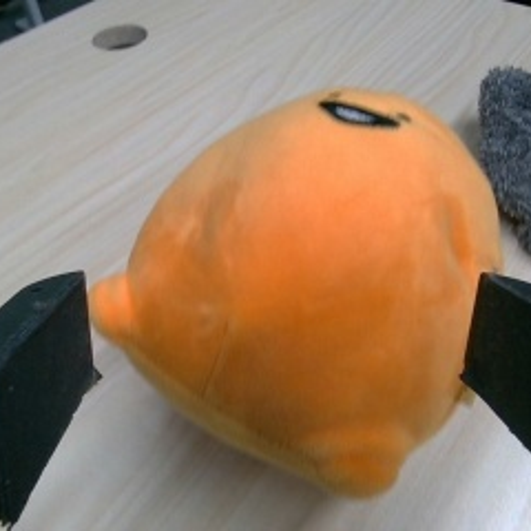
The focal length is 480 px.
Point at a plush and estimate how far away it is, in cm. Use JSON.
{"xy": [299, 275], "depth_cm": 10.2}
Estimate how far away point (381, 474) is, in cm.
13.0
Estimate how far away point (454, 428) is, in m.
0.19
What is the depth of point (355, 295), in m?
0.10
